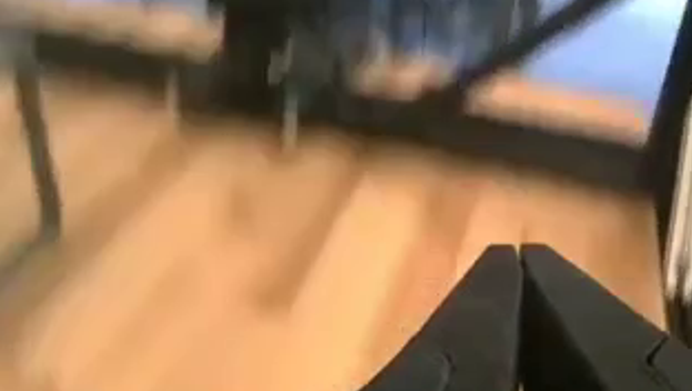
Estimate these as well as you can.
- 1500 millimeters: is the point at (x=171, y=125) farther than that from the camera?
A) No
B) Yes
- A) No
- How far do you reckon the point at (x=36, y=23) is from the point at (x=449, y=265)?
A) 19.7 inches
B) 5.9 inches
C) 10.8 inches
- A) 19.7 inches
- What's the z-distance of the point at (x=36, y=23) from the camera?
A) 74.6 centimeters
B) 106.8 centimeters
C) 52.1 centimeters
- A) 74.6 centimeters
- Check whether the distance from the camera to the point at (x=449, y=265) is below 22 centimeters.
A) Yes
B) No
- B) No
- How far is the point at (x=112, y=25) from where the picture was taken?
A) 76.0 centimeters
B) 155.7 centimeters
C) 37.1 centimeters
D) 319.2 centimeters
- A) 76.0 centimeters
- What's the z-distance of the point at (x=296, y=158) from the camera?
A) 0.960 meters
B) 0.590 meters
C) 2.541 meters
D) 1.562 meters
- B) 0.590 meters
